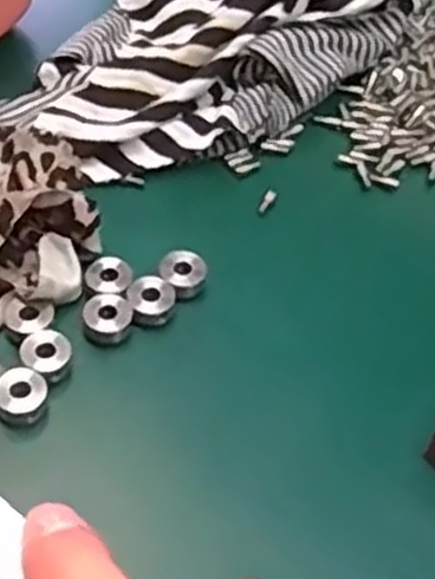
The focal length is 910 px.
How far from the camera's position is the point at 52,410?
1.149ft

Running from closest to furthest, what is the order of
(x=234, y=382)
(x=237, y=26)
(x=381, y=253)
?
(x=234, y=382) < (x=381, y=253) < (x=237, y=26)

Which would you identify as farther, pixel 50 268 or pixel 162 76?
pixel 162 76

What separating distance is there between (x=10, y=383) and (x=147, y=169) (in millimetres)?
136

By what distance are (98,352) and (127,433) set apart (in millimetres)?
36

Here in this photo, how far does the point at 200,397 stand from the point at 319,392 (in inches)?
1.88

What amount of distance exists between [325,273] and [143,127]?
11.0 centimetres

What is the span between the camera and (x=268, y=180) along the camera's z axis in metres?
0.436

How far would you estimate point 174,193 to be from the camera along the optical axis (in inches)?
16.74

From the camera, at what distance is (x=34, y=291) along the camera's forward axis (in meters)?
0.358

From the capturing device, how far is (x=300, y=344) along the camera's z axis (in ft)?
1.256

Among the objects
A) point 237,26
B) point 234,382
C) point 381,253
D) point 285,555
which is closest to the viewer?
point 285,555

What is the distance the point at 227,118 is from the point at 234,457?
0.560 ft

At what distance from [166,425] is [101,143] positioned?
145mm

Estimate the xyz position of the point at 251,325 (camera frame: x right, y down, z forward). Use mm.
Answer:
(14, 15, 385)

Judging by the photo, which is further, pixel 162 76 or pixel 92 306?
pixel 162 76

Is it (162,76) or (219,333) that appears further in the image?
(162,76)

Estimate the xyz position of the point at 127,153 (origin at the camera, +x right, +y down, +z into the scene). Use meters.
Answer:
(-0.043, -0.065, 0.426)

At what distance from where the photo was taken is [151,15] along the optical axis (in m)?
0.502

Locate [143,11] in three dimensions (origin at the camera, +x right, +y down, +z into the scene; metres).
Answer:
(-0.041, -0.157, 0.503)

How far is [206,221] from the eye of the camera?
0.418 meters

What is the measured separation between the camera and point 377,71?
0.483 m

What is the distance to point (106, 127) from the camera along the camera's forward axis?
0.429 metres
